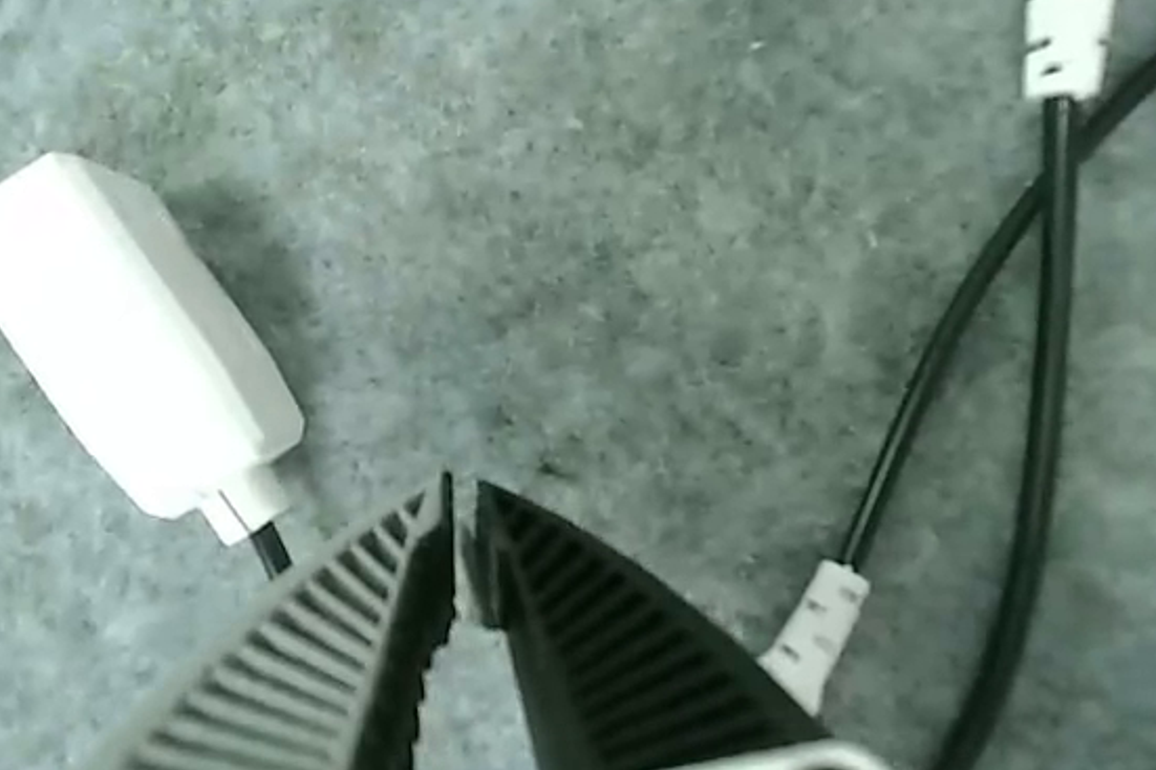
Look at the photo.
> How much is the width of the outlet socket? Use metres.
0.029
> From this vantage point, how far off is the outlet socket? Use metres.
0.125
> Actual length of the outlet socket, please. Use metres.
0.057
